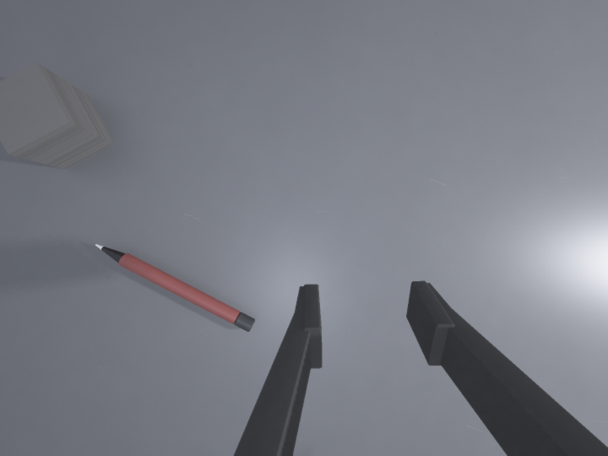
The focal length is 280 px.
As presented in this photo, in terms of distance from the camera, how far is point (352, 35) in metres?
0.233

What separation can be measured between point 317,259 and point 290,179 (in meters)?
0.070

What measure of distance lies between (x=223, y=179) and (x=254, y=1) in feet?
0.491

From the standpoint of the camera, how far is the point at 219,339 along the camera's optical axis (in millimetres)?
229

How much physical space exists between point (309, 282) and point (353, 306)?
0.041 metres

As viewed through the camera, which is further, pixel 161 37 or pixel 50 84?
pixel 161 37

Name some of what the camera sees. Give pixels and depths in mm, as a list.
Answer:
- pen (181,289): 219 mm

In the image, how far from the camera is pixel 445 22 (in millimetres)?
234

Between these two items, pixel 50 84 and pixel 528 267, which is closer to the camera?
pixel 50 84

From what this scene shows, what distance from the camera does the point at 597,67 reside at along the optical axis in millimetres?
236

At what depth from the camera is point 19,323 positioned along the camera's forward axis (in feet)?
0.746

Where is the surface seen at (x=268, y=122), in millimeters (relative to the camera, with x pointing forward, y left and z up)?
(231, 29, 87)

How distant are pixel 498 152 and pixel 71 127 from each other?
1.057ft

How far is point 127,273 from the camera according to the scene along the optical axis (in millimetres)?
229

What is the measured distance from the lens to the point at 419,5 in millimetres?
234

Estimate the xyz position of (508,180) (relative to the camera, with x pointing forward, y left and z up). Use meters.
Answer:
(0.234, -0.171, 0.040)

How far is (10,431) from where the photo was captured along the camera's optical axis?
0.743ft
